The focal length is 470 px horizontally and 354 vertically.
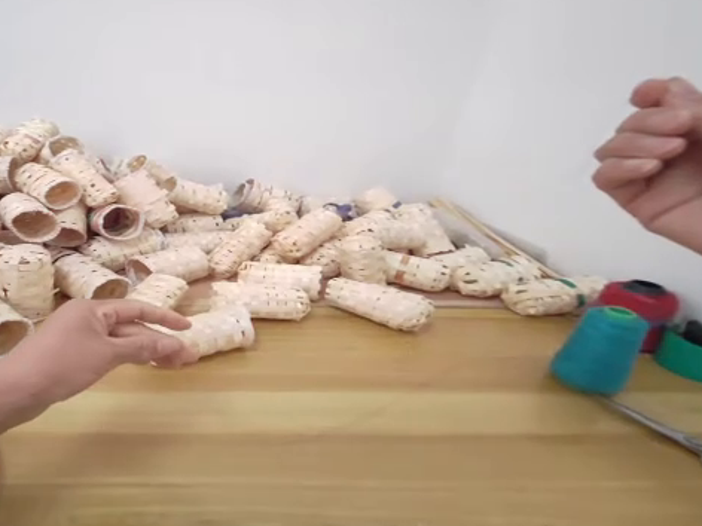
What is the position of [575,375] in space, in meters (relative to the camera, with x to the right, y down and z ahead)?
(0.193, 0.134, 0.587)

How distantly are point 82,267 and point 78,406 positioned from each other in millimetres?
212

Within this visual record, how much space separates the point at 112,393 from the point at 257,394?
131 mm

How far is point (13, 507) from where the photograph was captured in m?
0.29

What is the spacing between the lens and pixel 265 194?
86.0 cm

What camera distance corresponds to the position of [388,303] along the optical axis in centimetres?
61.8

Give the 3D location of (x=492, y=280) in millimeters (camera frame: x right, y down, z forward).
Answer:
(170, 23, 749)

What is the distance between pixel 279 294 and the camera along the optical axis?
1.902 ft

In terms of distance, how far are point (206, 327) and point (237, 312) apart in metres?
0.04

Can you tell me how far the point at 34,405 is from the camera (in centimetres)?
22.6

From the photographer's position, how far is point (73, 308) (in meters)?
0.26

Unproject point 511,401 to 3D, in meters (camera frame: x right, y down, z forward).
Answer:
(0.128, 0.161, 0.542)

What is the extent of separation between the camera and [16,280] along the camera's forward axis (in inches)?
17.00

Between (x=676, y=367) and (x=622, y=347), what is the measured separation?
0.408ft

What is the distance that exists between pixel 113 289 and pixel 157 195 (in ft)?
0.65

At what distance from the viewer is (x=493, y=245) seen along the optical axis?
86.1cm

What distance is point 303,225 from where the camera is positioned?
68.1 centimetres
